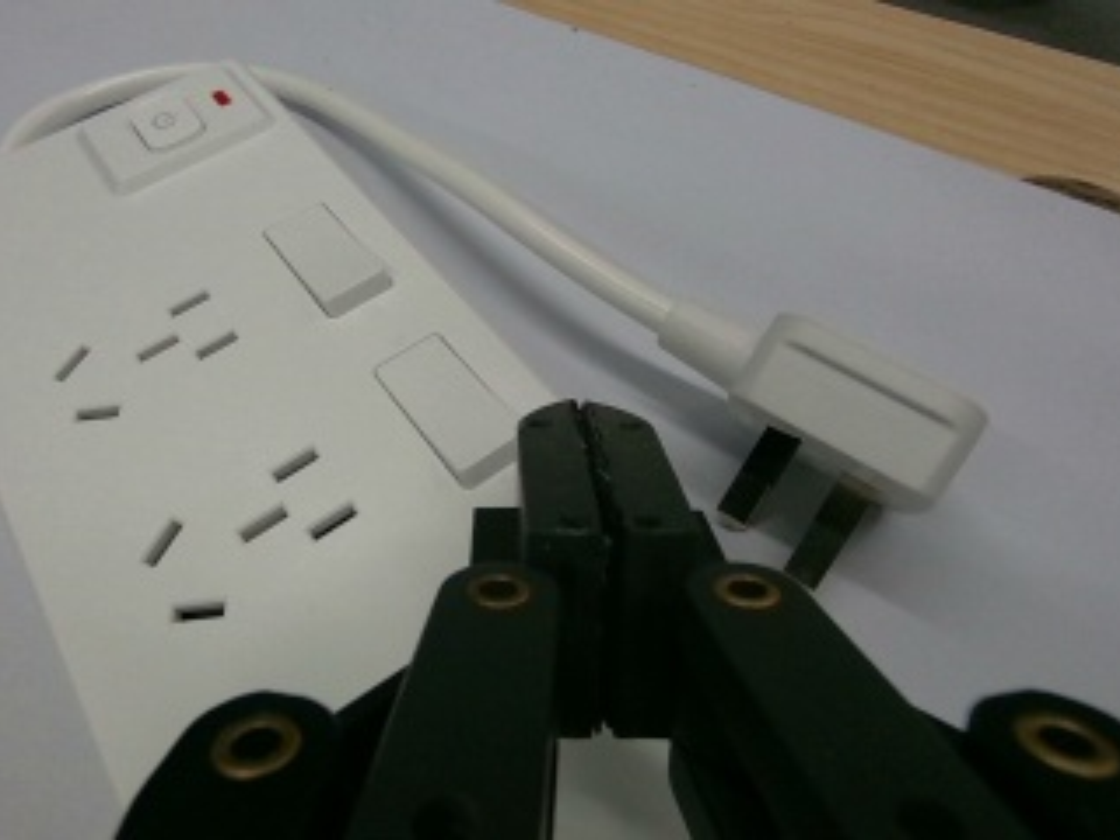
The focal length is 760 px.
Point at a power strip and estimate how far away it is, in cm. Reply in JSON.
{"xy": [250, 397], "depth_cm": 13.2}
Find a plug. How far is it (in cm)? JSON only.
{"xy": [841, 407], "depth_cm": 11.5}
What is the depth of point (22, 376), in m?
0.138
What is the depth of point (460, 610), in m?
0.068
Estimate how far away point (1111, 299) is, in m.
0.165
